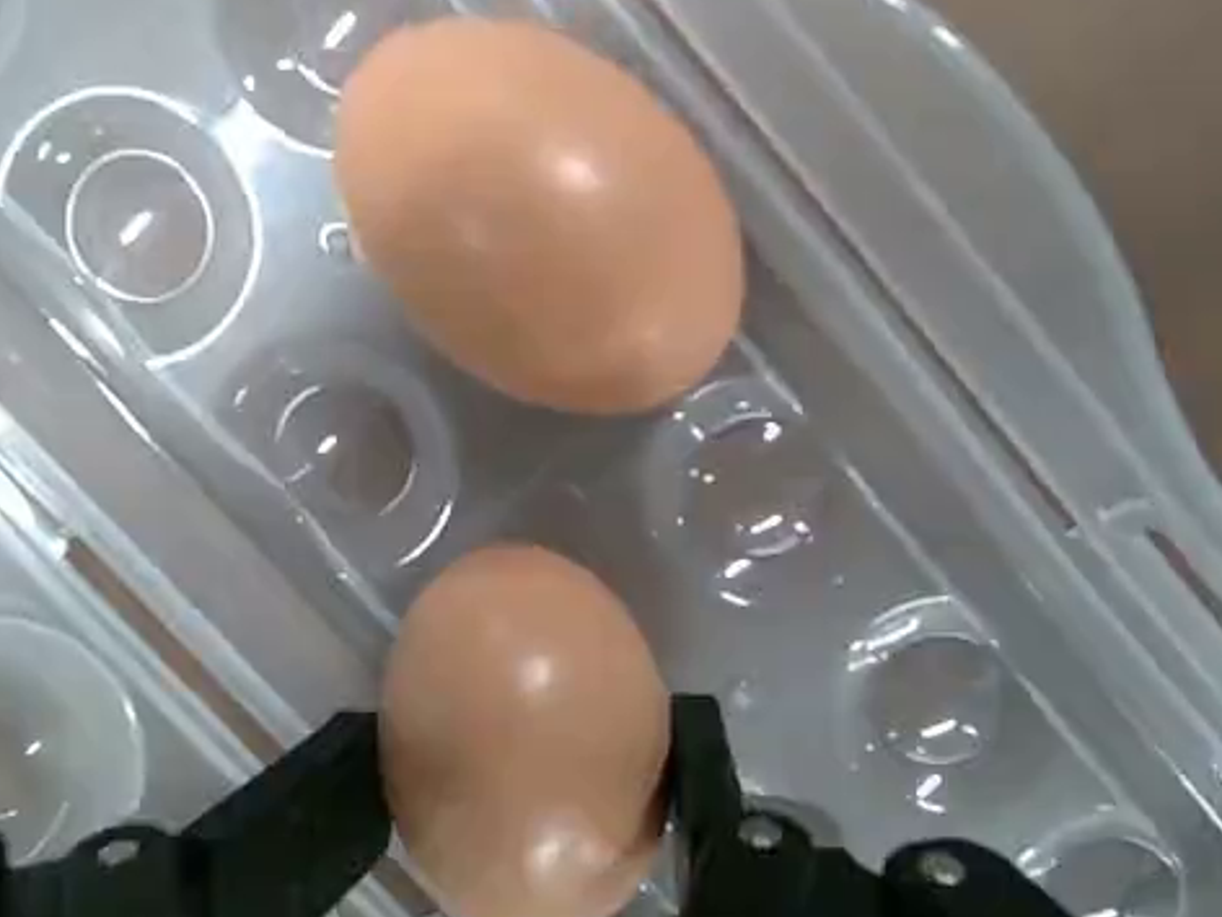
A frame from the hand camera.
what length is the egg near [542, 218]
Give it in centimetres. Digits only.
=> 6.0
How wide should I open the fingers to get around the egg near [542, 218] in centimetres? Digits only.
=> 4.2
